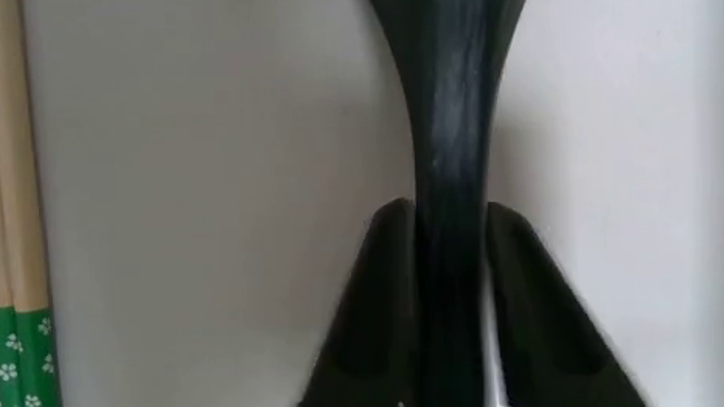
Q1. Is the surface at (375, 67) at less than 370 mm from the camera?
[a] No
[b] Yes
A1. b

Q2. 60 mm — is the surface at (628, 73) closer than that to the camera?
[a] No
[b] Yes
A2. a

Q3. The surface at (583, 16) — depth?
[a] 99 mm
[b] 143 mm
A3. b

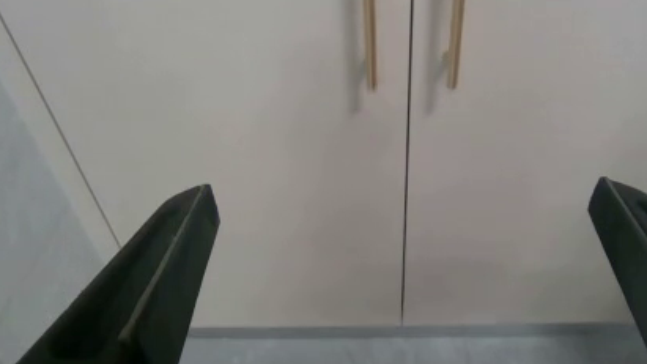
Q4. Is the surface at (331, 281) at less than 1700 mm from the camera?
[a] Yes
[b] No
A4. a

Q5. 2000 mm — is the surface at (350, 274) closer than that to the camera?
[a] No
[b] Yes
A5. b

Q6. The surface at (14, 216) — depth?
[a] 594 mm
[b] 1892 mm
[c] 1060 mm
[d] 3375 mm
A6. a

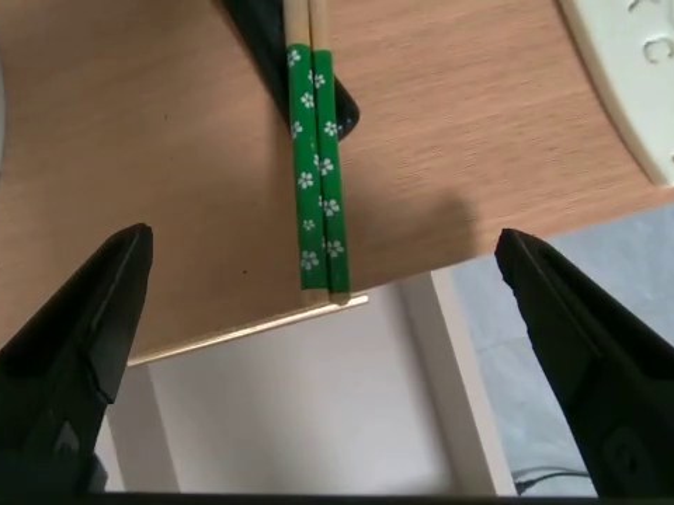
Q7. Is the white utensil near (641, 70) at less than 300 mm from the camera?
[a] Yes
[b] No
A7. a

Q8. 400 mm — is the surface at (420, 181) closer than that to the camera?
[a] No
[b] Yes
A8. b

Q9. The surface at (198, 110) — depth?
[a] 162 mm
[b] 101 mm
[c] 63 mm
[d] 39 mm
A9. a

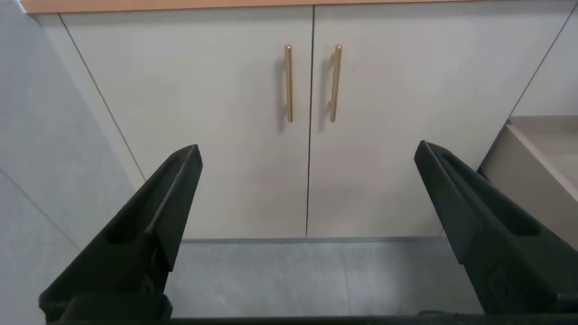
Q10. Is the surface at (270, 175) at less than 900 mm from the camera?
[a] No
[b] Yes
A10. b

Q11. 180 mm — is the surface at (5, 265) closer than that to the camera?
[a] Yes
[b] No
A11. b

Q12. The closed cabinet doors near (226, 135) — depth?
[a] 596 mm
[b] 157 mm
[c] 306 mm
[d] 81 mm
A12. a

